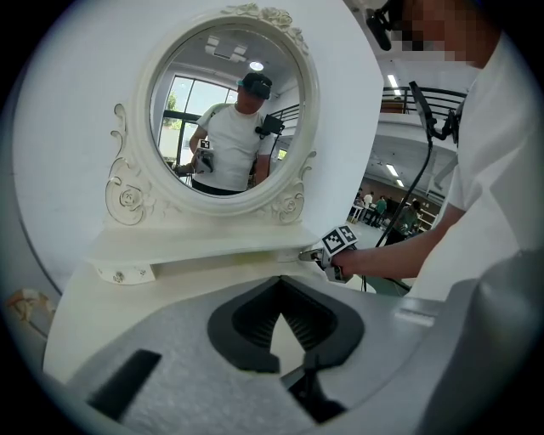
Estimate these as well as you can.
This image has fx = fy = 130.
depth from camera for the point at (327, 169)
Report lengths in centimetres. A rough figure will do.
56

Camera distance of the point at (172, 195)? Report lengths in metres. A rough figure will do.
0.28

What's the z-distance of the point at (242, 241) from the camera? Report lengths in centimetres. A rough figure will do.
38

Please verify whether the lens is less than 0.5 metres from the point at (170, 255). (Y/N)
Y.

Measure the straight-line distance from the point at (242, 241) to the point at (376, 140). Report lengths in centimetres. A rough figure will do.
407

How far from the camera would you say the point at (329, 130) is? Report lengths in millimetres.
462

